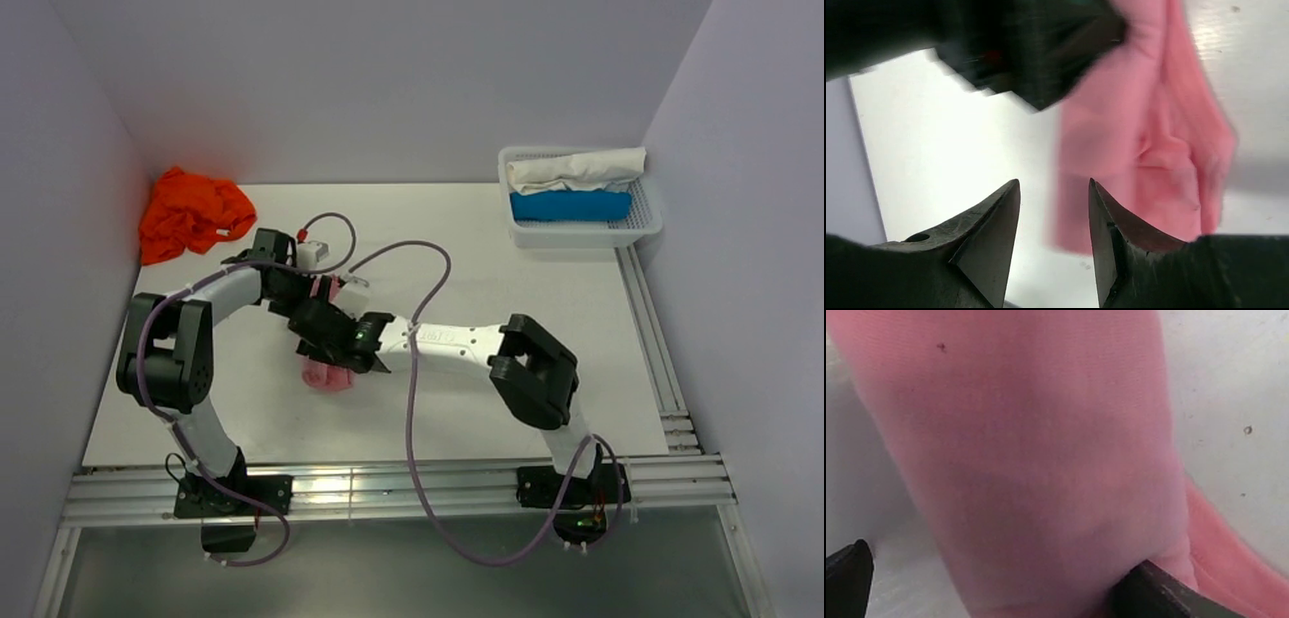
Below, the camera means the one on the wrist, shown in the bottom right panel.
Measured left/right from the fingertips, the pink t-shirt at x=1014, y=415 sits 6 mm to the right.
